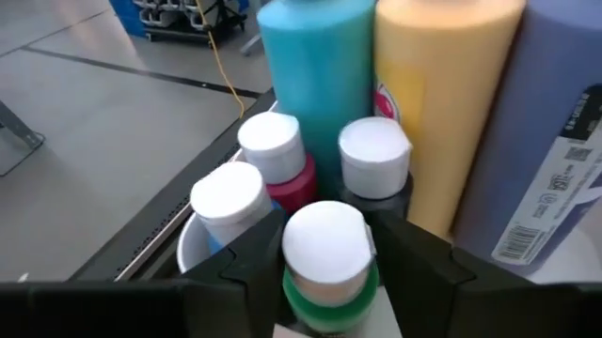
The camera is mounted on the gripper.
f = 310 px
Input: Please find the distance between the tall yellow bottle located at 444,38 and the gripper's fingertips.
Output: 7.3 centimetres.
Input: From the camera, how far is the white cap located at 229,192?
Output: Approximately 10.3 centimetres.
Input: How far must the end effector travel sideways and vertically to aim directly at the white cap located at 229,192?
Output: Roughly 3.5 centimetres left and 1.4 centimetres up.
